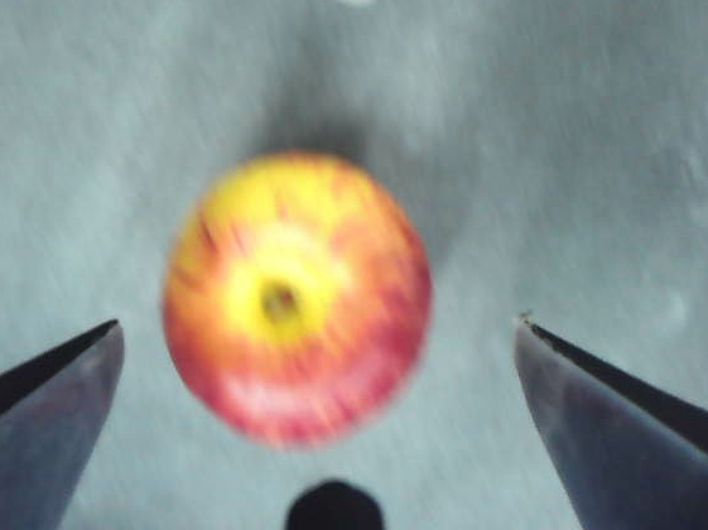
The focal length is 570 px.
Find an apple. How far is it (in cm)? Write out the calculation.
Location: (298, 295)
Edges: (216, 414), (377, 181)
Apparent span = sqrt((377 - 216)^2 + (414 - 181)^2) = 283 px
Physical span: about 7.2 cm
Depth = focal length * physical span / apparent span = 570 * 7.2 / 283 = 14.5 cm
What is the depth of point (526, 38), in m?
0.200
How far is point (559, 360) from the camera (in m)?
0.113
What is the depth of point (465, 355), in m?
0.202
